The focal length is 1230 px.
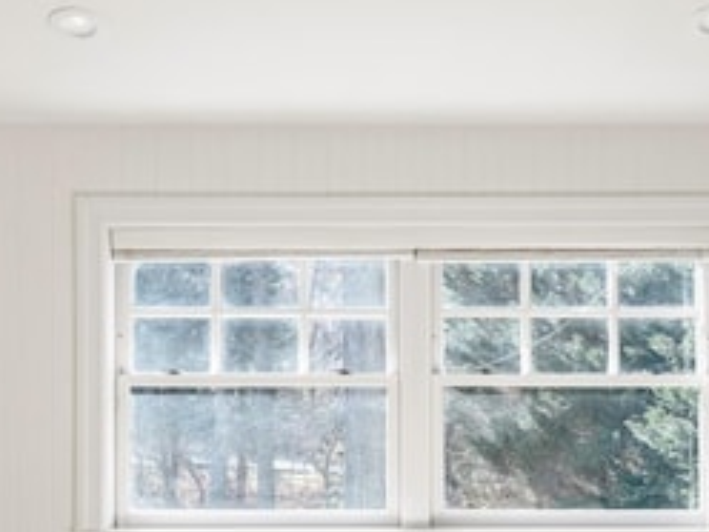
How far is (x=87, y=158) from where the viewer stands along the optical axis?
4.93 metres

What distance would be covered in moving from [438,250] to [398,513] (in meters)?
1.05

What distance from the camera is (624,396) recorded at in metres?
4.85

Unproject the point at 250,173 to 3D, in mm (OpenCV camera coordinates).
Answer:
(-402, -354, 4883)

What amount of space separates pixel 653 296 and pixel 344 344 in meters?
1.25

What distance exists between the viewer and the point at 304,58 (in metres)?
4.47

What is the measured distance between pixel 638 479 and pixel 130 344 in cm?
211

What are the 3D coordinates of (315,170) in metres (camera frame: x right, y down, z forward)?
(-0.15, -0.37, 4.87)

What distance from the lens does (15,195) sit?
4.92 m

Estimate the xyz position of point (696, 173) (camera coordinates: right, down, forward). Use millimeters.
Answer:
(1334, -359, 4794)

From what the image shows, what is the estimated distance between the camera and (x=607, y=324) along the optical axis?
4860 millimetres

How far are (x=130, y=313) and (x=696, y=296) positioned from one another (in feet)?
7.42

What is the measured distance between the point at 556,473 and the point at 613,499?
251 mm

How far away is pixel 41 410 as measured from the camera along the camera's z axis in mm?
4821

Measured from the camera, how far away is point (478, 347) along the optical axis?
490 centimetres

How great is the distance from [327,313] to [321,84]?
0.91 meters

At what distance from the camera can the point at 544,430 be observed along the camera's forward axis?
4.86m

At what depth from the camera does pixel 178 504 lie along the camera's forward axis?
491cm
